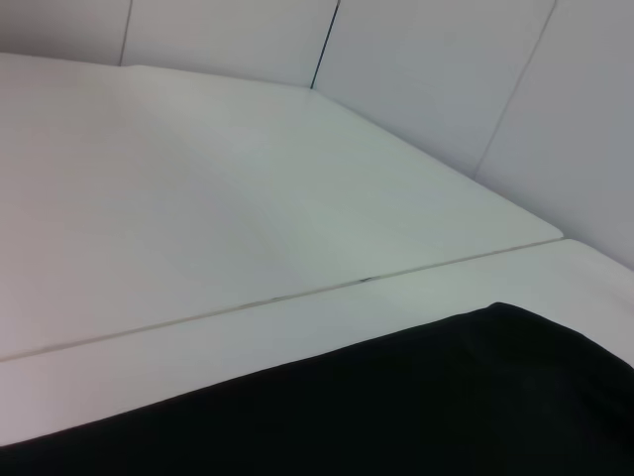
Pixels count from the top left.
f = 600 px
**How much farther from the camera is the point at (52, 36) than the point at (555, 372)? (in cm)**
The depth of the point at (52, 36) exceeds that of the point at (555, 372) by 36.6cm.

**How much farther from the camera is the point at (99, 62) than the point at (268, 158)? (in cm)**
The depth of the point at (99, 62) exceeds that of the point at (268, 158) by 14.5cm.

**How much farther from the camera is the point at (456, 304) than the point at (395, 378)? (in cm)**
The depth of the point at (456, 304) exceeds that of the point at (395, 378) by 14.7cm.

